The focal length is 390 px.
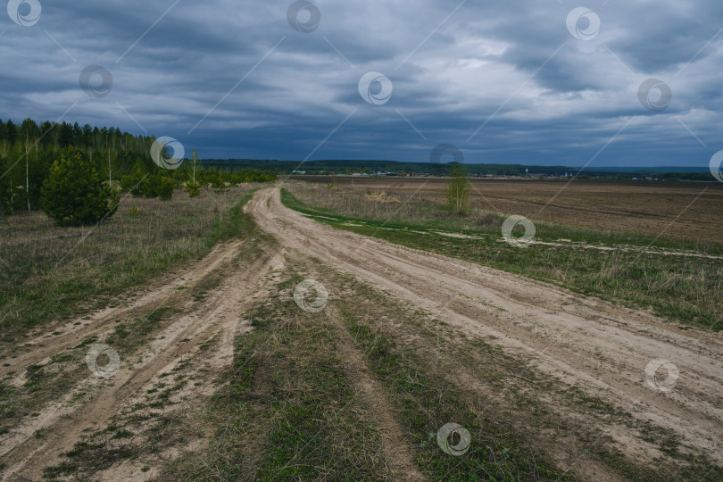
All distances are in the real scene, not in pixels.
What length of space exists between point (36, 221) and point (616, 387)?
31.5 metres

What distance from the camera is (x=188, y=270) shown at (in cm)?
1254

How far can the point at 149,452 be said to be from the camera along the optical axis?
13.3ft

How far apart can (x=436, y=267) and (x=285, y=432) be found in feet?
29.7

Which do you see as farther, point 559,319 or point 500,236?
point 500,236

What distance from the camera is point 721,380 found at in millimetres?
5496

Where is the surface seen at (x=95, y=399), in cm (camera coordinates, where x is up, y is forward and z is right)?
(-202, 502, -339)

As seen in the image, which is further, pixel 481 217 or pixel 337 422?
pixel 481 217

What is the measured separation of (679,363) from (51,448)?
8.30 m

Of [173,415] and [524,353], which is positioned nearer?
[173,415]

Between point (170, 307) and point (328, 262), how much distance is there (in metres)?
5.61

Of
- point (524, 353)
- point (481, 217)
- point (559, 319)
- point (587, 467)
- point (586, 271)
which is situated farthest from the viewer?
point (481, 217)

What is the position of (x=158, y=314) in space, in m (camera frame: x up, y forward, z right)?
(-1.54, 8.27, -4.26)

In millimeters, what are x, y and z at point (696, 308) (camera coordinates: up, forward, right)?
(-1452, 8508, 7224)

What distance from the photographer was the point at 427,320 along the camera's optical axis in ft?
25.8

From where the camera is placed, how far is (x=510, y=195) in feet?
237

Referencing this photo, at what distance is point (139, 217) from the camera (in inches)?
1101

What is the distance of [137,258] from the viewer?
1328 centimetres

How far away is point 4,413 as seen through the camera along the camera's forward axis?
4656 mm

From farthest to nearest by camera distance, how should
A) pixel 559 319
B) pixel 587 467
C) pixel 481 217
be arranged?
pixel 481 217 > pixel 559 319 > pixel 587 467

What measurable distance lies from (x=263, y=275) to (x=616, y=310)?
9.04m

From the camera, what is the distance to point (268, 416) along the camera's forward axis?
4.67 metres

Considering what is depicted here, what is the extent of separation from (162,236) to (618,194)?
279ft
